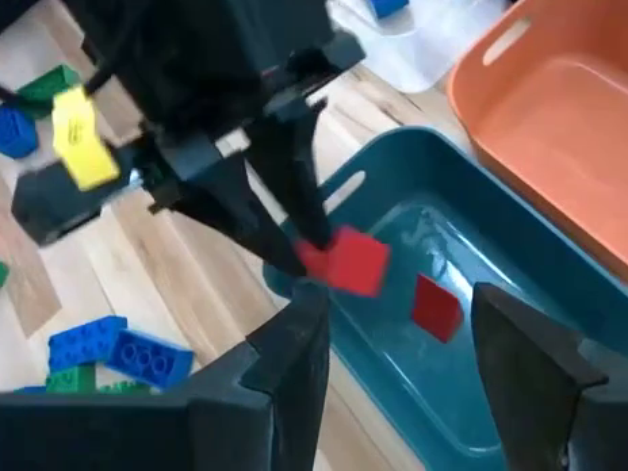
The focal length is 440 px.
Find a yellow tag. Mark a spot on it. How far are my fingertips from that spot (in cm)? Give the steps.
Where the fingertips would meet: pixel (400, 307), depth ≈ 10.9 cm
Yellow tag: pixel (76, 122), depth ≈ 15.7 cm
Ahead = object depth - fingertip depth = 15.7 - 10.9 = 4.8 cm
Right of the fingertips ≈ -11.1 cm
Down from the fingertips ≈ -5.8 cm
Total distance = sqrt(ahead^2 + right^2 + down^2) = sqrt(4.8^2 + (-11.1)^2 + (-5.8)^2) = 13.4 cm
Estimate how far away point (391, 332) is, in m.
0.32
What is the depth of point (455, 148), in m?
0.27
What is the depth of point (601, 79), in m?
0.34
